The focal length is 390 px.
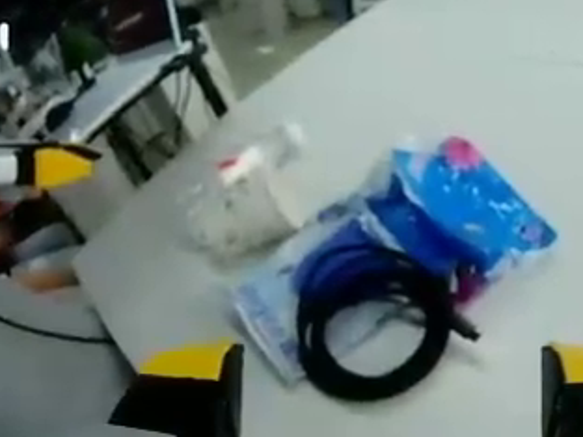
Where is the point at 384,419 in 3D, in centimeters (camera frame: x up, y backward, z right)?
(-12.8, -22.0, 5.1)

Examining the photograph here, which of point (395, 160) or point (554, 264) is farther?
point (395, 160)

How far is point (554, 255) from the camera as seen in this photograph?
0.237m

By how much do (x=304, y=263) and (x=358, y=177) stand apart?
0.120 meters

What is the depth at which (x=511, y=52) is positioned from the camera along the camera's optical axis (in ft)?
1.504

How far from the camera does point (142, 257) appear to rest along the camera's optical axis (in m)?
0.469

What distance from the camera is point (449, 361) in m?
0.227

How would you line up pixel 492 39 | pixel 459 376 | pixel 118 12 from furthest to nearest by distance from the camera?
1. pixel 118 12
2. pixel 492 39
3. pixel 459 376

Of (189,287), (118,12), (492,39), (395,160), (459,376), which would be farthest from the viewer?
(118,12)

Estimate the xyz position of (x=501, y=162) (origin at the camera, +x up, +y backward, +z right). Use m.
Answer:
(0.049, -0.325, 0.194)

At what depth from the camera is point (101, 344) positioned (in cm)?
39.5

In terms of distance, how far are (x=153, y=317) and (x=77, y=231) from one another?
5.422 feet

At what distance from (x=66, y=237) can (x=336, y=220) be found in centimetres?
162.6

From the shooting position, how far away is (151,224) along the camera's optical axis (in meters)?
0.518

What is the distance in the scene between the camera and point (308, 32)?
336.9 cm

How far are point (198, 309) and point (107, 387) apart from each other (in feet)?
0.458

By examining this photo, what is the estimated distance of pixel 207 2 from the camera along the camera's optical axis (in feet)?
13.887

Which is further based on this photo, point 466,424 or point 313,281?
point 313,281

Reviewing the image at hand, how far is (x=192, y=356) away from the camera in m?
0.108

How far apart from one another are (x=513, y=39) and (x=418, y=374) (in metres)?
0.523

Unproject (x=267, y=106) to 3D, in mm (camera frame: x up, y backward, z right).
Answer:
(184, -641, -44)

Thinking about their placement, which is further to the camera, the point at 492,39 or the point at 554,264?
the point at 492,39

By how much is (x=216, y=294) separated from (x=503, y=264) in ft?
0.831
